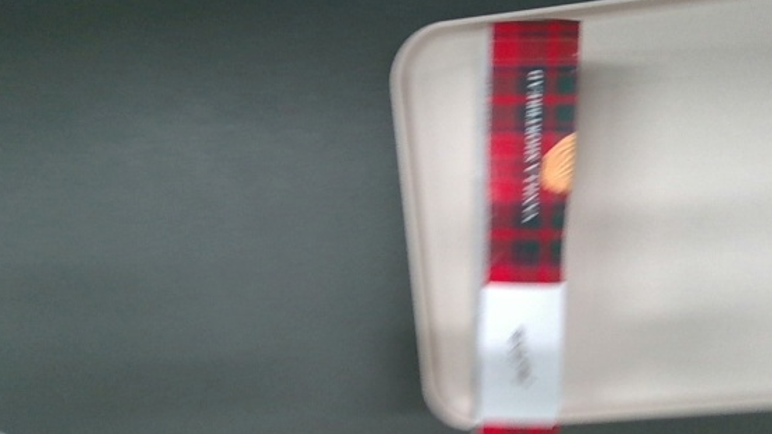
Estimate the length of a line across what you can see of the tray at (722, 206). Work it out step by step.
Physical span ≈ 27.1 cm
Edges: (610, 2), (638, 417)
Span in pixels = √((638 - 610)² + (417 - 2)²) = 416 px
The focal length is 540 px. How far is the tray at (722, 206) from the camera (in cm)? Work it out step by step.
Depth = focal length × physical span / span in pixels = 540 × 27.1 / 416 = 35.2 cm
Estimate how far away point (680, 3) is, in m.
0.322
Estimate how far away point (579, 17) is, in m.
0.328
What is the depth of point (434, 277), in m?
0.366
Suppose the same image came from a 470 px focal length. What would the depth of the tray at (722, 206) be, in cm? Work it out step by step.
Depth = focal length × physical span / span in pixels = 470 × 27.1 / 416 = 30.6 cm
